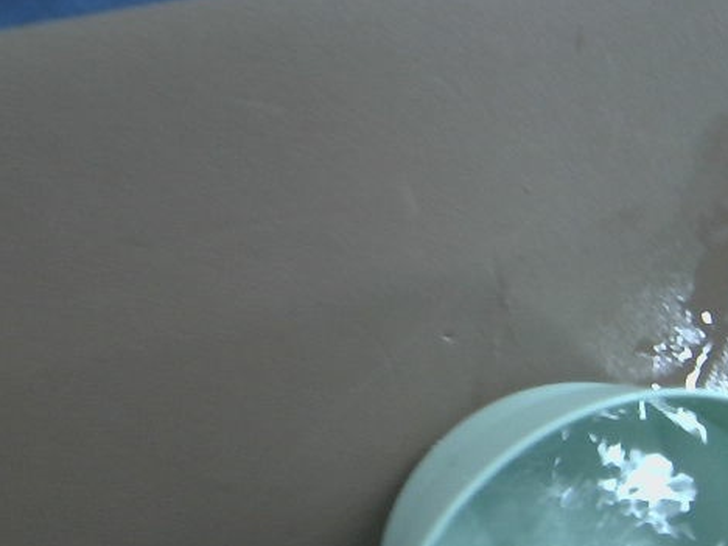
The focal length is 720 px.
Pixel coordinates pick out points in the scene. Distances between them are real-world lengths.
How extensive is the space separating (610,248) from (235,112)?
10.3cm

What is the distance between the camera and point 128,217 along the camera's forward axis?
16.7 cm

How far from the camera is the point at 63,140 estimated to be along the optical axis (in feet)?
0.532

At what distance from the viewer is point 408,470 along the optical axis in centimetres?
19.0

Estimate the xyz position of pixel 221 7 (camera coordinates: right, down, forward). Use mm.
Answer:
(-33, -62, 167)

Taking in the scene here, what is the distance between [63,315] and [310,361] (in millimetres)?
60

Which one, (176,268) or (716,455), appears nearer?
(176,268)

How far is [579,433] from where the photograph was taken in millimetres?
190

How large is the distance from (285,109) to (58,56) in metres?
0.053

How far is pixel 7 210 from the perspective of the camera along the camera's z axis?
0.530 ft

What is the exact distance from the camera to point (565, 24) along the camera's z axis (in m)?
0.185

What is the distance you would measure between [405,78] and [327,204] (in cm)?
3.6

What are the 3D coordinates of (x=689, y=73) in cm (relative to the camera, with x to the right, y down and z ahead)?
(8.5, -5.2, 19.4)

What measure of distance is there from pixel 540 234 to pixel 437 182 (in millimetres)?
31

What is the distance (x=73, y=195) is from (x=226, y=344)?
5.0 cm

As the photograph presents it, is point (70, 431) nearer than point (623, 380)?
Yes

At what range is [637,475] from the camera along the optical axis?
0.639 ft

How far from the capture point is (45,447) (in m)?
0.170

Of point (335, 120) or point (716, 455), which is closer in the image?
point (335, 120)

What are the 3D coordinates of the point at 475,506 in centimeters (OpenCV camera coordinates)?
(2.8, 5.9, 18.7)

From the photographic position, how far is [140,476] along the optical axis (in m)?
0.175
